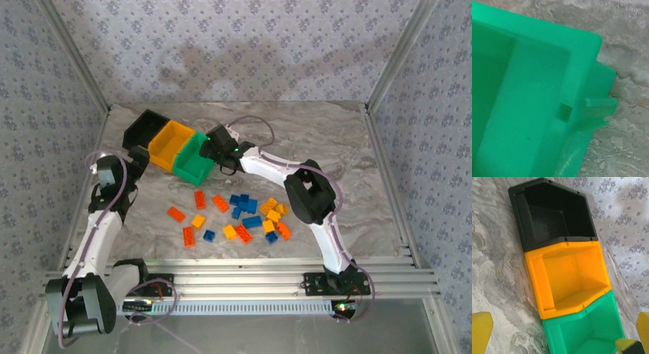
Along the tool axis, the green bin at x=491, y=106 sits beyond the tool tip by 0.102 meters.
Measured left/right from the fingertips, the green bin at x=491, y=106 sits 0.064 meters to the left.
